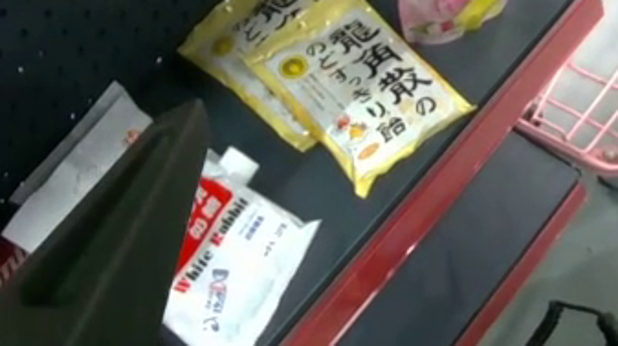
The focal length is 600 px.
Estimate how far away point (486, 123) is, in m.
0.559
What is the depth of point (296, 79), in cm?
54.8
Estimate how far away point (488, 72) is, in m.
0.568
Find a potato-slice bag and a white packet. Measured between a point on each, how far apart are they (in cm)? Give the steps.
Potato-slice bag: at (365, 94), depth ≈ 53.4 cm
White packet: at (250, 238), depth ≈ 48.0 cm
Offset across the image ≈ 15.0 cm
Depth offset = 53.4 - 48.0 = 5.4 cm
Distance = sqrt(offset across the image^2 + depth offset^2) = sqrt(15.0^2 + 5.4^2) = 15.9 cm
